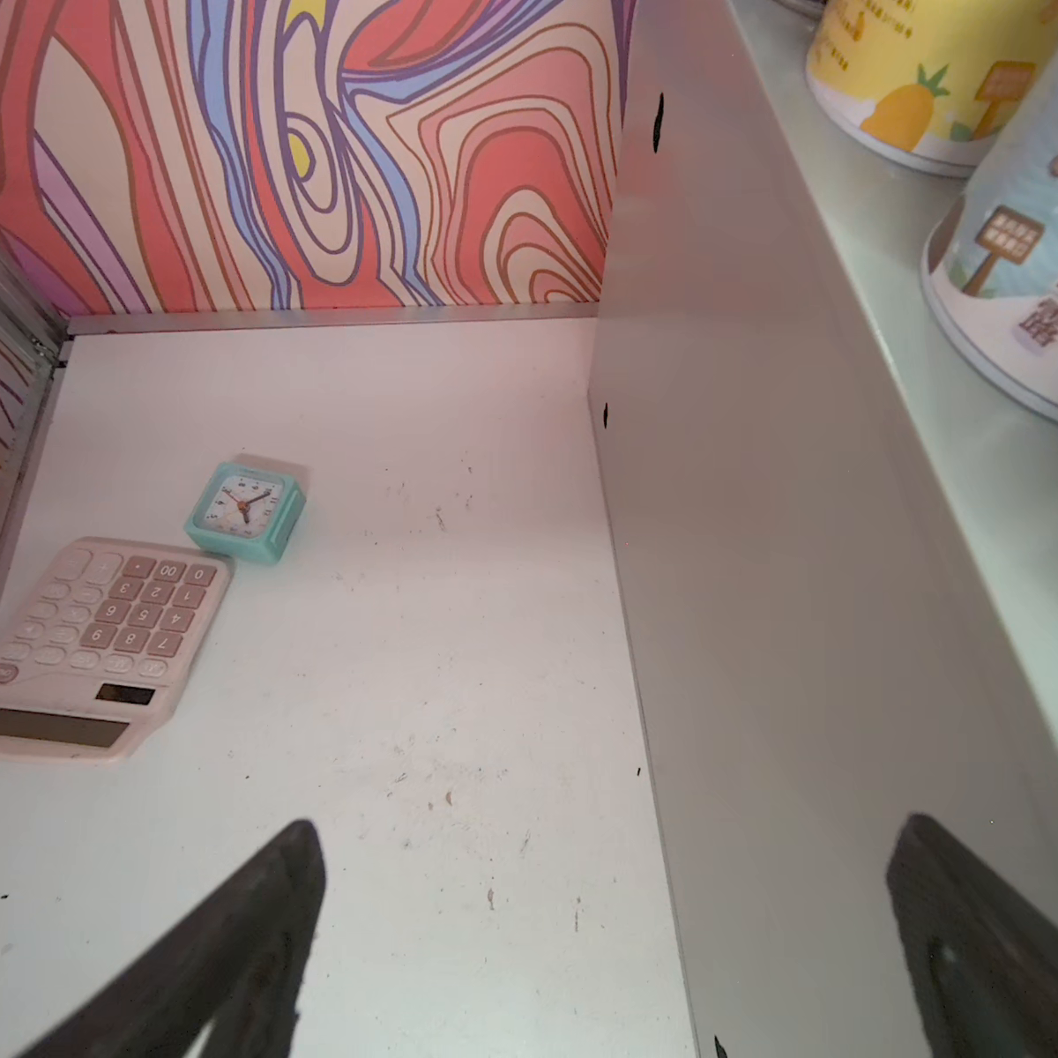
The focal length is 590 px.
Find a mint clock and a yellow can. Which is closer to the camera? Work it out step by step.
Mint clock: pixel (250, 504), depth ≈ 45.3 cm
Yellow can: pixel (920, 71), depth ≈ 16.0 cm
Comparison: 16.0 < 45.3
Answer: yellow can
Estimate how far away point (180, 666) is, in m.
0.397
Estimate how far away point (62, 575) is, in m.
0.419
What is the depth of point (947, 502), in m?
0.125
